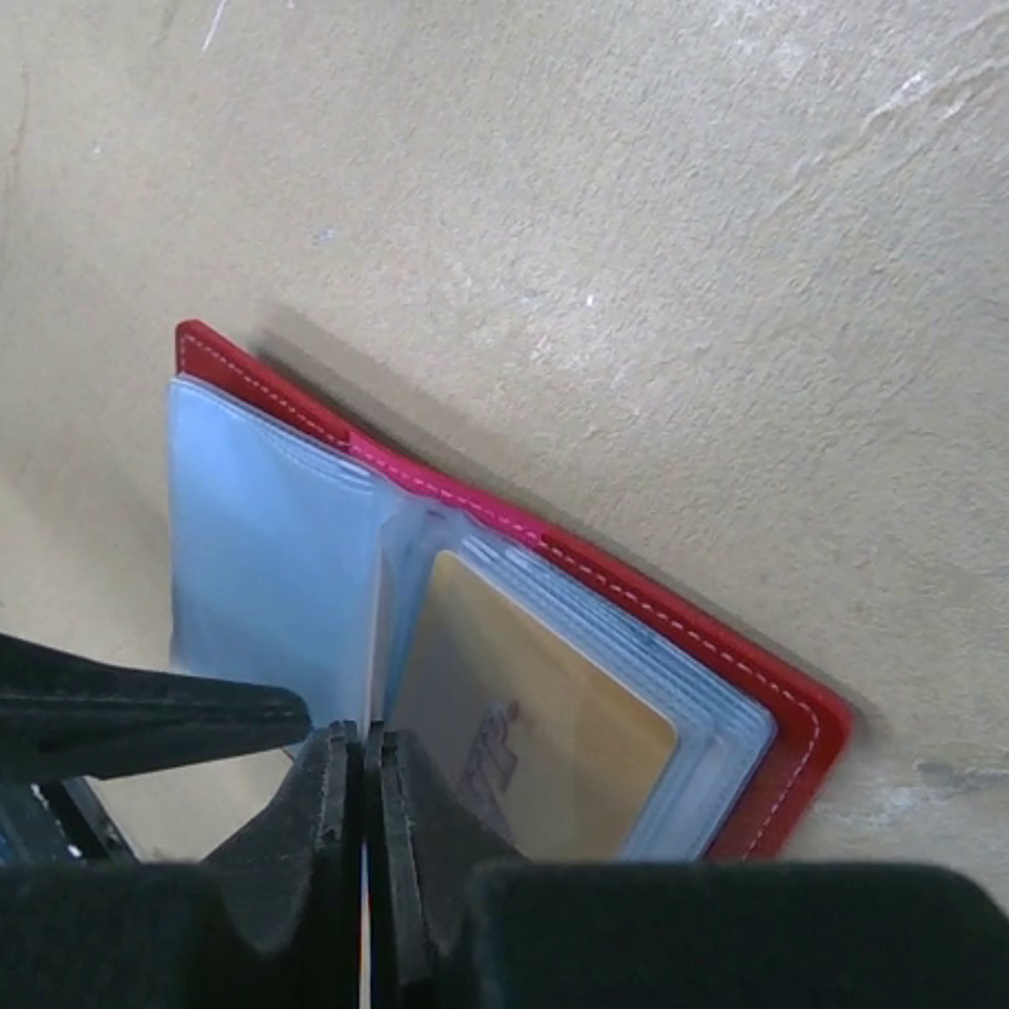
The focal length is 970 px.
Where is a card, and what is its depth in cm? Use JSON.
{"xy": [548, 746], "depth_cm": 17.8}
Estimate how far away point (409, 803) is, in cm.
10.1
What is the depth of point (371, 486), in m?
0.18
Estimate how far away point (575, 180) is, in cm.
16.1
